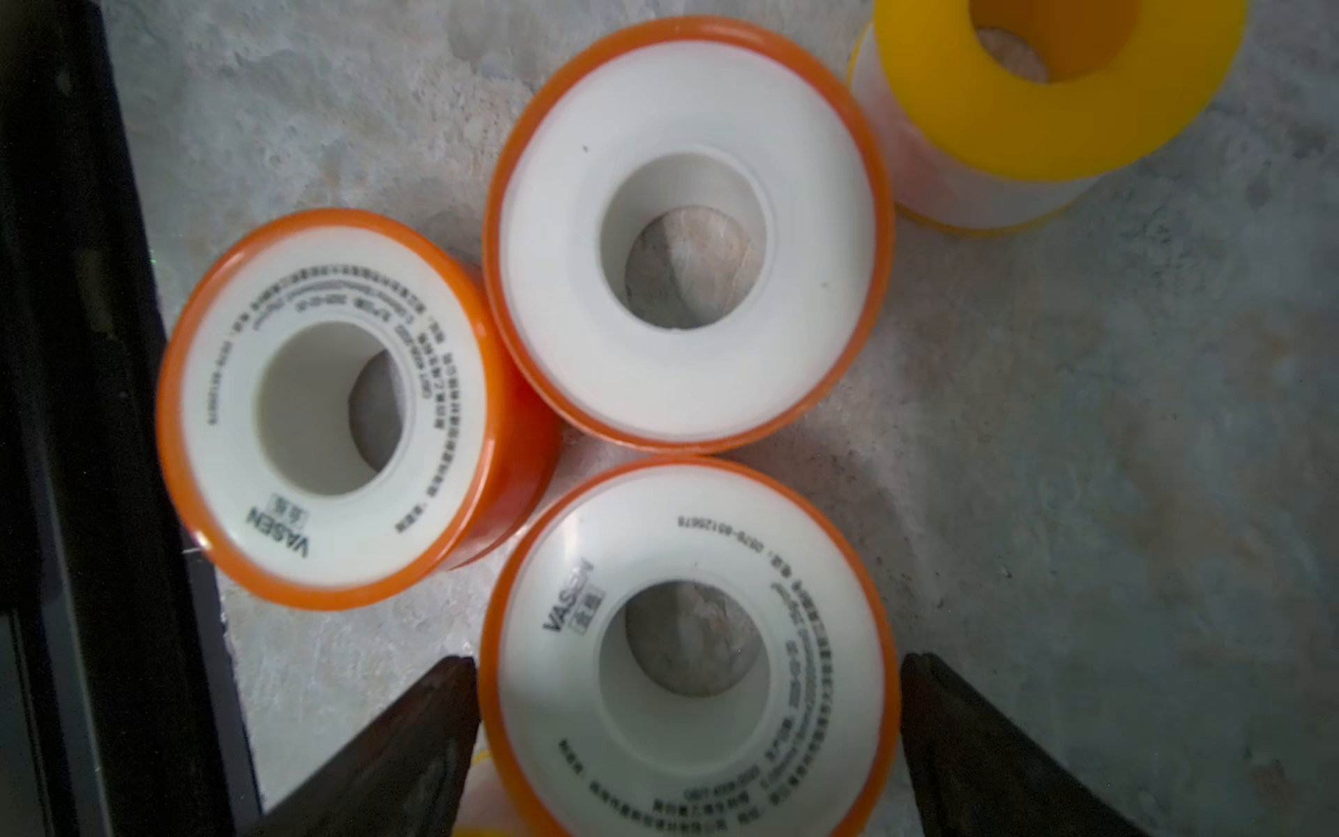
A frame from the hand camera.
Operator: Which way along the image's horizontal axis does the orange-rimmed sealing tape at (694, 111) need to go to meet the small yellow plastic spool at (997, 146)? Reply with left or right. Return JSON.
Robot: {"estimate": "right"}
Operator: For the orange-rimmed white-faced spool at (332, 289), the stationary target, which direction must the small yellow plastic spool at (997, 146) be moved horizontally in the image? Return JSON.
Robot: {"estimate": "left"}
Operator: Would a finger opening of 20 cm be too small for the orange-rimmed white-faced spool at (332, 289)? Return JSON.
Robot: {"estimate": false}
Operator: For the orange-rimmed white-faced spool at (332, 289) to reach the orange-rimmed sealing tape, which vertical direction in the image does it need to move? Return JSON.
Robot: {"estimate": "up"}
Operator: Direction in the image for moving the orange-rimmed white-faced spool at (332, 289) to the small yellow plastic spool at (997, 146)? Answer up or down. Return JSON.
Robot: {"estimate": "up"}
